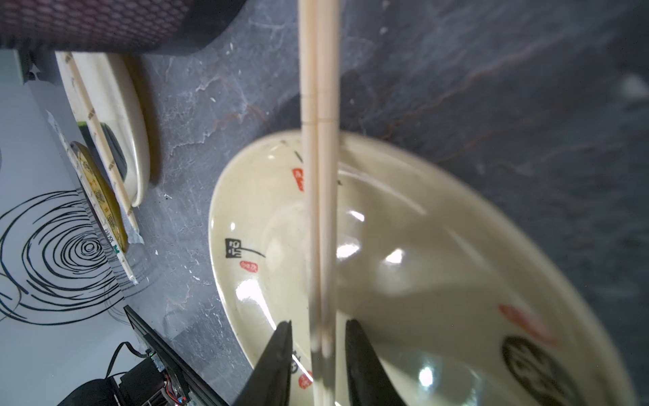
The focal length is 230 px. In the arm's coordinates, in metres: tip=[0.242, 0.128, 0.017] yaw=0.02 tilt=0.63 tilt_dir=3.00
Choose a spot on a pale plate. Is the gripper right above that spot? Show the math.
Pale plate: at (483, 330)
Going straight down, the gripper lands at: (335, 311)
Error right in the picture ≈ 0.050 m
Error up in the picture ≈ 0.030 m (measured parallel to the ground, though from here the point appears below the landing spot)
Picture right, in the arm's axes = (cos(yaw), sin(yaw)) = (cos(0.02), sin(0.02)) = (1.000, 0.020)
Picture up, in the arm's axes = (-sin(yaw), cos(yaw)) = (-0.020, 1.000)
Move = error right × picture right + error up × picture up = 0.050 × (1.000, 0.020) + 0.030 × (-0.020, 1.000) = (0.049, 0.031) m
Goal = tip + move = (0.242, 0.128) + (0.049, 0.031) = (0.291, 0.159) m
Length of the move = √(0.049² + 0.031²) = 0.058 m
Lined up (within 0.02 m)? 0.058 ≥ 0.02, so no
